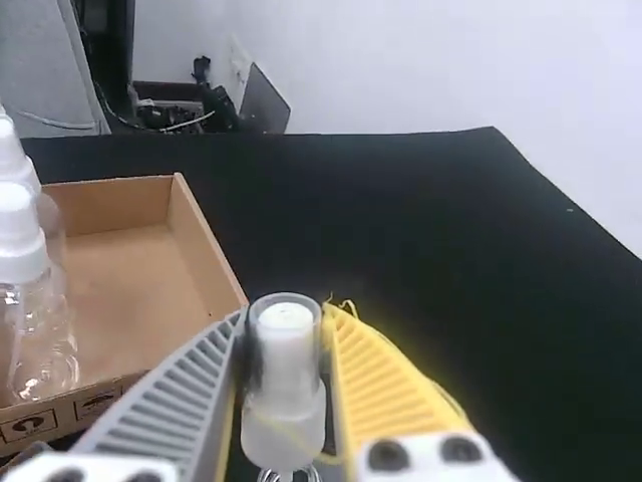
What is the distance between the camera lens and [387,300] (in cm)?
39.5

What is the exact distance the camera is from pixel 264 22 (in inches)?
50.41

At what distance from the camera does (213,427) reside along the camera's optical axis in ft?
0.297

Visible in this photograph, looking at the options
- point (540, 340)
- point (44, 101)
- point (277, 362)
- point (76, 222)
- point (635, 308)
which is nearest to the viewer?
point (277, 362)

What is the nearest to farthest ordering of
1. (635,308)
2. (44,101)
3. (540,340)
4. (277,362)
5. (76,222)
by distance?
(277,362) → (76,222) → (540,340) → (635,308) → (44,101)

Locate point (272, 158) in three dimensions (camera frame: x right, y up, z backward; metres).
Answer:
(-0.041, 0.084, -0.498)

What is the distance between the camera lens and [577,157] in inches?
24.92

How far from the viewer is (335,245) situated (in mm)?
426

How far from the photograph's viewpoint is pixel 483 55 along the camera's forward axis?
72.8 cm

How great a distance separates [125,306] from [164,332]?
33mm

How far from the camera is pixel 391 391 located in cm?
9.5

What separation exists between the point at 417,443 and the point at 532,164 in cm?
70.0

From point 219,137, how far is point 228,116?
3.755 ft

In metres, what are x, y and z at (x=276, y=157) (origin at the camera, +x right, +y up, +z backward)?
(-0.037, 0.085, -0.502)

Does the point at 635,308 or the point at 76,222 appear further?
the point at 635,308

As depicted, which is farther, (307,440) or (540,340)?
(540,340)

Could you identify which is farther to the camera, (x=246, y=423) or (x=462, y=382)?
(x=462, y=382)

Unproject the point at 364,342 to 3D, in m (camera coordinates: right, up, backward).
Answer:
(0.013, -0.026, -0.111)

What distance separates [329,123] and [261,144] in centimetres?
62.8

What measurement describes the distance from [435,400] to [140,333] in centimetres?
25.6

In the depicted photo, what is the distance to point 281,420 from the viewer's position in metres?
0.124

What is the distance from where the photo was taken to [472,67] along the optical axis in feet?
2.449

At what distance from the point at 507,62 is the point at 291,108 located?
654mm
